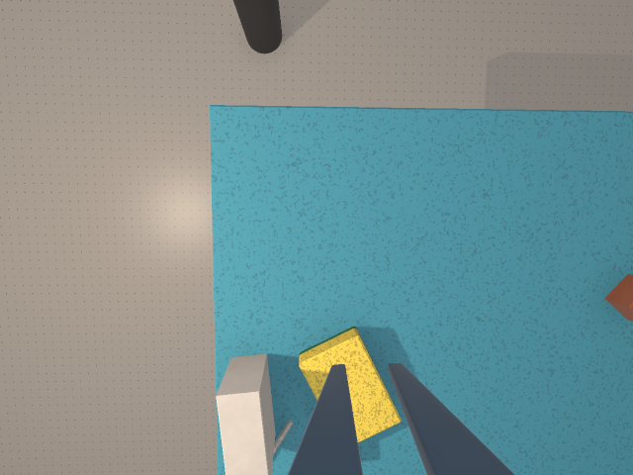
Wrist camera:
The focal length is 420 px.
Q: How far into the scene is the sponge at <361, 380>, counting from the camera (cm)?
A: roughly 44.6 cm
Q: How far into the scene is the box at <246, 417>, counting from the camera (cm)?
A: roughly 38.5 cm
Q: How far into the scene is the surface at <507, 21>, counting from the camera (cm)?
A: roughly 106.4 cm
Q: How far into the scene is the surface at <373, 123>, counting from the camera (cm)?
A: roughly 44.8 cm
